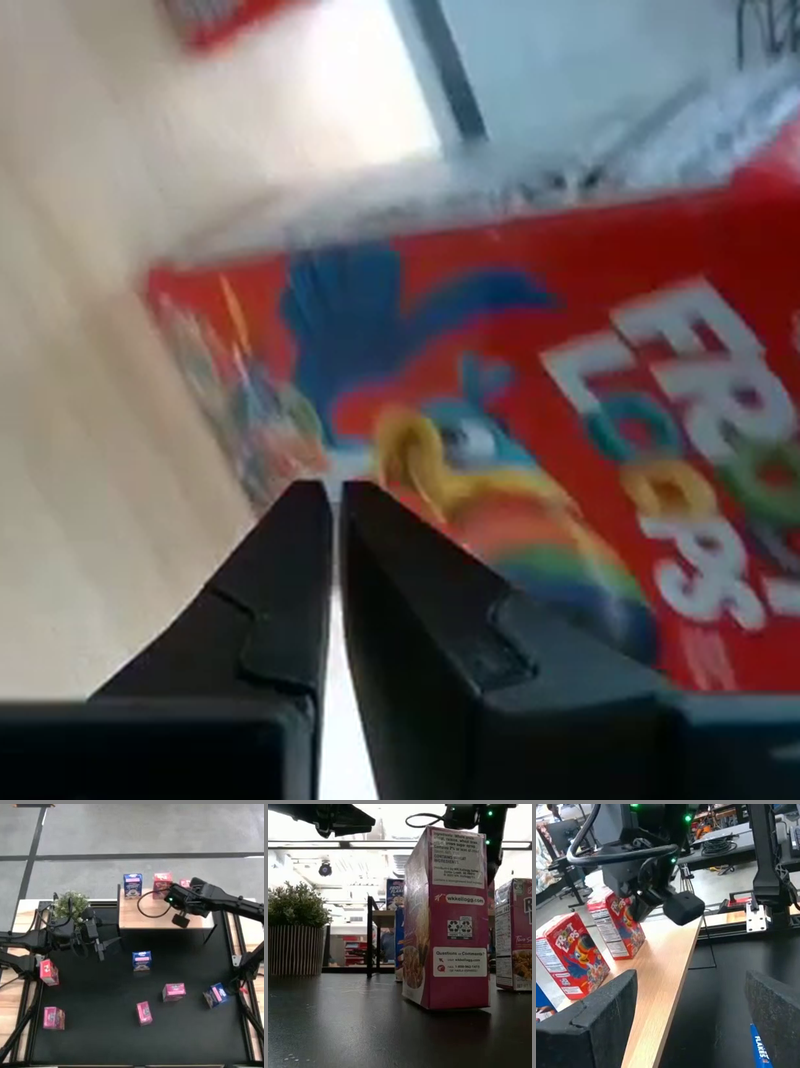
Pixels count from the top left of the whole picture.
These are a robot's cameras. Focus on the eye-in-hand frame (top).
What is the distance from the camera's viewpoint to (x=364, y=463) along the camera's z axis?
0.460 feet

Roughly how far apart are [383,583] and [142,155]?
0.349 feet

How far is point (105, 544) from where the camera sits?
0.15 metres

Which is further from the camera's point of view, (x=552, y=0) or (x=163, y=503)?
(x=552, y=0)

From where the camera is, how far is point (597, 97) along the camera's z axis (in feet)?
6.10

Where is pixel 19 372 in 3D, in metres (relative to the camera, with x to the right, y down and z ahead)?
(-0.065, -0.005, 0.140)

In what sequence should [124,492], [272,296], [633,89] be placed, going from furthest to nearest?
[633,89] > [124,492] > [272,296]

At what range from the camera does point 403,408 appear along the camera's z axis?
0.13 m

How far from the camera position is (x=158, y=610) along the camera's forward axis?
0.529ft

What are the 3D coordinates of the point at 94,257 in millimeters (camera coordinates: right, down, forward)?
(-55, -26, 149)

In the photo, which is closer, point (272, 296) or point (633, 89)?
point (272, 296)

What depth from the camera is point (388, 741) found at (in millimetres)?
82

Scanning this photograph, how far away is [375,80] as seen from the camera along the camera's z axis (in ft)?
0.63

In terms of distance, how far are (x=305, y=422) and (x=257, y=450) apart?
0.02m

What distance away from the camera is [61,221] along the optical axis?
0.474 feet

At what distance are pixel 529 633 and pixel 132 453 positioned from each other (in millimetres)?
105

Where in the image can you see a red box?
[667,441]

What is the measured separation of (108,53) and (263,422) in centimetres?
7.2
